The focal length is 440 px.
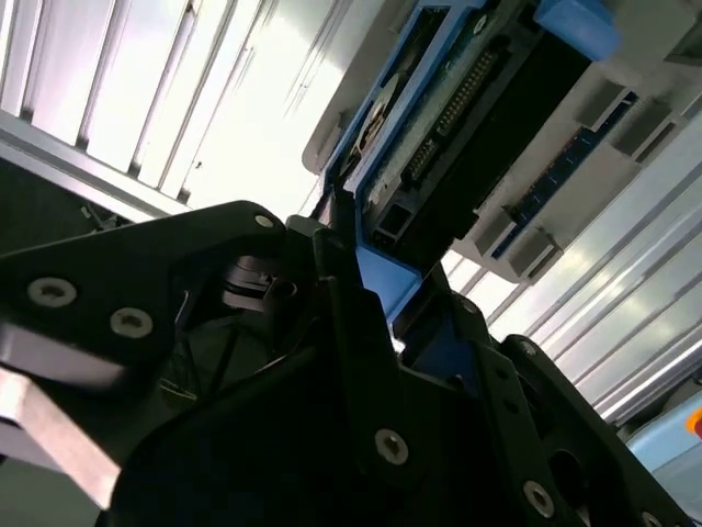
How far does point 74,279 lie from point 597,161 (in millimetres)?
332

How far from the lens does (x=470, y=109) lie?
4.33 inches

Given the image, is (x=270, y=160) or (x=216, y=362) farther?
(x=216, y=362)

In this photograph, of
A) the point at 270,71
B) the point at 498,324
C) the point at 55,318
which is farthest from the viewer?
the point at 498,324

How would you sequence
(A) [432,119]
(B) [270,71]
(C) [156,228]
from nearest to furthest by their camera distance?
(C) [156,228] < (A) [432,119] < (B) [270,71]

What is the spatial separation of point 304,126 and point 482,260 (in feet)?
0.56

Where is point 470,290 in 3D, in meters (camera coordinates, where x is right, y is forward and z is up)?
(0.104, 0.376, -0.025)

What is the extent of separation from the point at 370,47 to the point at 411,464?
10.73 inches

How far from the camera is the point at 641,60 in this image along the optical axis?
0.27m

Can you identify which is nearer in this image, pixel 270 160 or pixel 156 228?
pixel 156 228

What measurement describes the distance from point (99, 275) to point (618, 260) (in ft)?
1.28

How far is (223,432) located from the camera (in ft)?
0.20

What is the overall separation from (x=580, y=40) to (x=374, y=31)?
209 millimetres

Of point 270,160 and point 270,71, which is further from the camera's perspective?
point 270,160

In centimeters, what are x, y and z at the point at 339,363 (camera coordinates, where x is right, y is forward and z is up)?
(-0.2, 7.5, -1.8)

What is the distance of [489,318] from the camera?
1.285ft

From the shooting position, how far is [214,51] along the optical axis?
0.29 metres

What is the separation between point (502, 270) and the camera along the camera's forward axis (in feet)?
1.16

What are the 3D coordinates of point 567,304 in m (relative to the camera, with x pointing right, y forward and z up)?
(0.192, 0.380, -0.038)

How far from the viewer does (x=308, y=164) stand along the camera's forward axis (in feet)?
1.04

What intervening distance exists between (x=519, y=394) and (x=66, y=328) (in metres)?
0.08

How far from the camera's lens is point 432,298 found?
0.429ft

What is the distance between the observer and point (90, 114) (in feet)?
1.02
